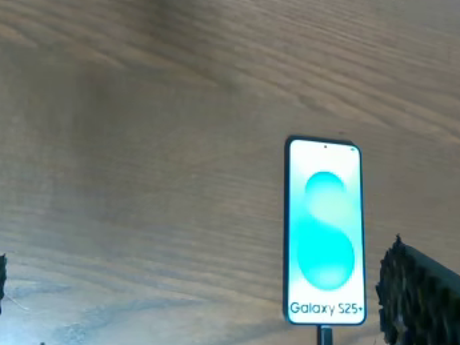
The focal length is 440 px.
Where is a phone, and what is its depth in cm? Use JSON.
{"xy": [323, 191], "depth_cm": 39.0}
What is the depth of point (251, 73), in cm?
40.8
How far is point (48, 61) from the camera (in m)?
0.359
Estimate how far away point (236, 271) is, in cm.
35.9
